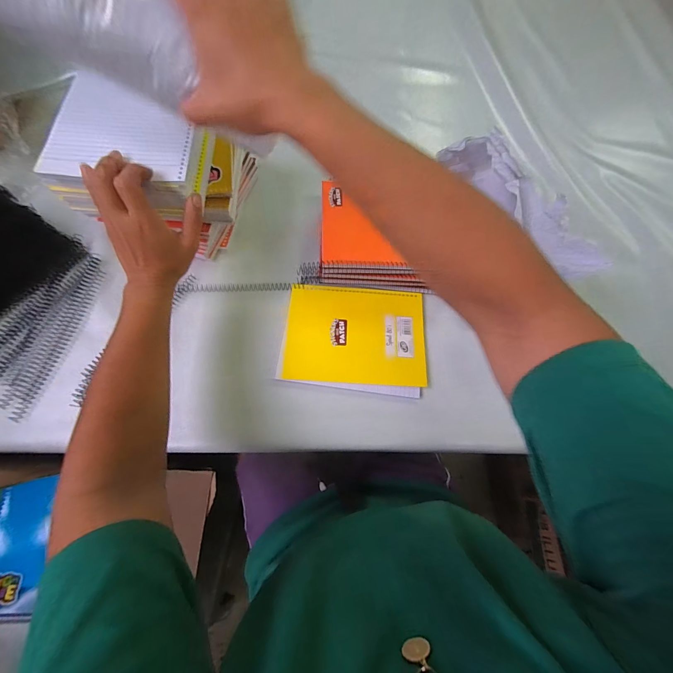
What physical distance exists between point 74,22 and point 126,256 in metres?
0.184

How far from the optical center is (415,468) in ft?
1.713

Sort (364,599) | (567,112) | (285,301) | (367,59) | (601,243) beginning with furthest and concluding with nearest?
(367,59), (567,112), (601,243), (285,301), (364,599)

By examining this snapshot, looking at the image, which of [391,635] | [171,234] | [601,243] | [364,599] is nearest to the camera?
[391,635]

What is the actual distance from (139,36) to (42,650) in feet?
1.236

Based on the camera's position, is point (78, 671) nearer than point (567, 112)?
Yes

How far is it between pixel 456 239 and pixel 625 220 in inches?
21.65

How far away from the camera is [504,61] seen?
27.33 inches

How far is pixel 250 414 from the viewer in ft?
1.323

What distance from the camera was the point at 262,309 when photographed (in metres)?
0.451

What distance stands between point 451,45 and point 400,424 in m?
0.861

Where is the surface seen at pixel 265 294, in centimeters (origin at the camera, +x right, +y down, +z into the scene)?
(-10.5, -6.2, 46.2)

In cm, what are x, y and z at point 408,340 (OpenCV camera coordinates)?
(10.3, 0.6, 44.9)

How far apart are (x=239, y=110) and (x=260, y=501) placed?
533 mm

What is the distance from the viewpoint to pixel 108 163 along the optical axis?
0.299 m

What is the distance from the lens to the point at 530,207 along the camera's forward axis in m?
0.451

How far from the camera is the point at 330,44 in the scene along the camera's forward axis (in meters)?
0.735

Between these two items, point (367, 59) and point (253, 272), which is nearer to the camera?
point (253, 272)

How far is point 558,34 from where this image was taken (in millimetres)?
734

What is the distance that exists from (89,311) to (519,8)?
3.781 ft

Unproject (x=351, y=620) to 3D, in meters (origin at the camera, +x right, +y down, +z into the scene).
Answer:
(0.010, 0.196, 0.215)

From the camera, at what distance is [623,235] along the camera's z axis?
1.768ft

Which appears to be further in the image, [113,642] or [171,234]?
[171,234]
